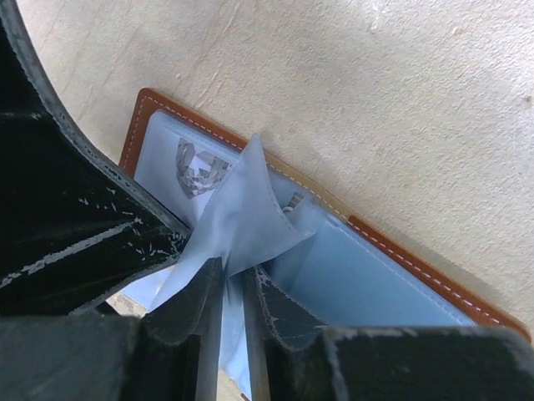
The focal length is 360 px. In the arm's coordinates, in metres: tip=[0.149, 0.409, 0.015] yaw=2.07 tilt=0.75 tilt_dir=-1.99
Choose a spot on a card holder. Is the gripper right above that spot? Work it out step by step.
Card holder: at (363, 284)
Where the gripper would land: (234, 269)
Gap right in the picture: about 0.051 m
Gap up in the picture: about 0.005 m, ignoring height (the point only appears below the landing spot because of the viewpoint)
Picture right, in the arm's axes = (cos(yaw), sin(yaw)) = (cos(2.07), sin(2.07)) = (-0.479, 0.878)
Picture up, in the arm's axes = (-sin(yaw), cos(yaw)) = (-0.878, -0.479)
Move = gap right * picture right + gap up * picture up = 0.051 * (-0.479, 0.878) + 0.005 * (-0.878, -0.479) = (-0.029, 0.042) m
New position = tip + move = (0.149, 0.409) + (-0.029, 0.042) = (0.120, 0.451) m
Length of the move = sqrt((-0.029)^2 + 0.042^2) = 0.051 m
Lined up (within 0.02 m)? 0.051 >= 0.02, so no
